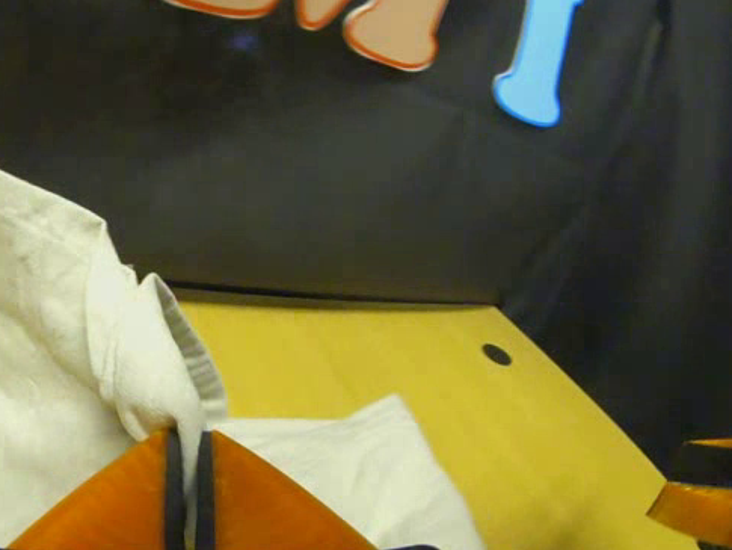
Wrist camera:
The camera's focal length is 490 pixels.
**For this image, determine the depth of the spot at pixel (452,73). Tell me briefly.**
Estimated at 0.438 meters.

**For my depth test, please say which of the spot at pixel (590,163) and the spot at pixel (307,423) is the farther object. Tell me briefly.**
The spot at pixel (590,163) is further.

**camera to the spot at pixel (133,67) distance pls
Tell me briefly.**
About 0.290 meters from the camera.

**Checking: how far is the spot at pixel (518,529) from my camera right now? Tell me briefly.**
Approximately 0.382 meters.

